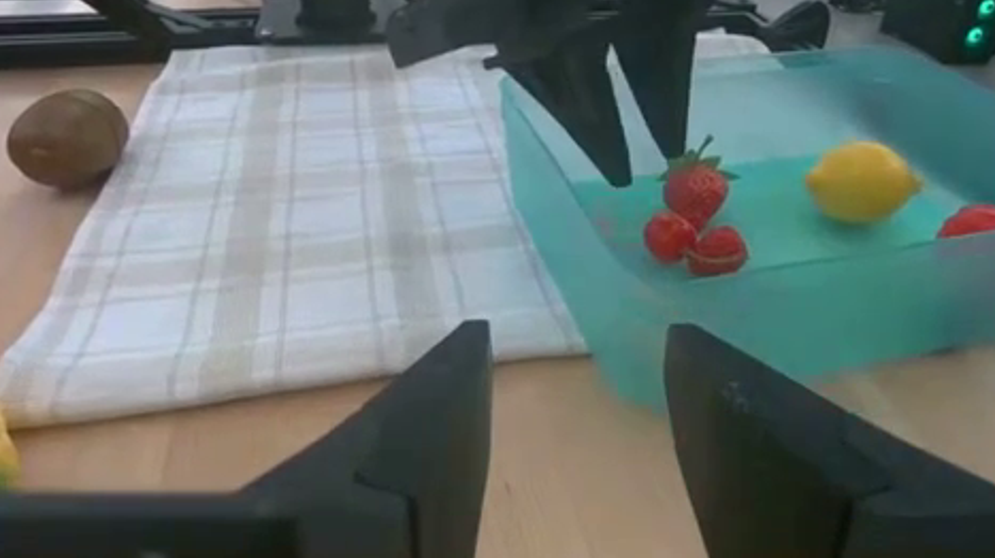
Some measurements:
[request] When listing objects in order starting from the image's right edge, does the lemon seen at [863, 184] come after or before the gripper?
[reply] Before.
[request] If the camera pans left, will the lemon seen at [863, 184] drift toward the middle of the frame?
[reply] No.
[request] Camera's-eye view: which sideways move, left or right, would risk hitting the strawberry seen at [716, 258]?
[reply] Right.
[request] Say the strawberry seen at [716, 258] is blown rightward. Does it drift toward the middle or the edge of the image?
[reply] The edge.
